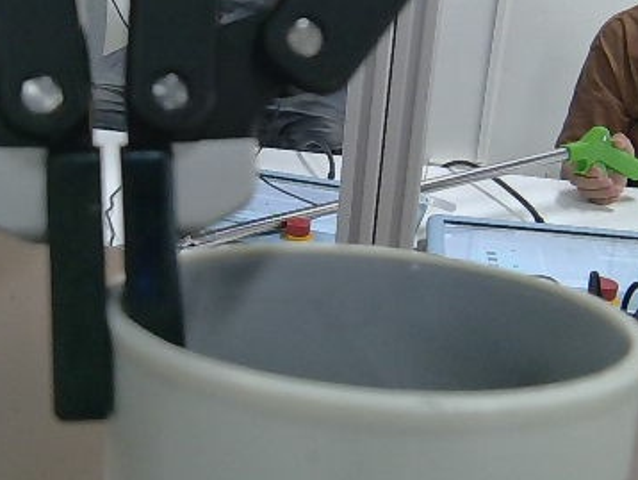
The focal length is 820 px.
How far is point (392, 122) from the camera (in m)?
0.619
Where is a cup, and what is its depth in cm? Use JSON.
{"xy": [380, 446], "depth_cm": 10.1}
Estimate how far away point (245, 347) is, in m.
0.173
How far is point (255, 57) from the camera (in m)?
0.131
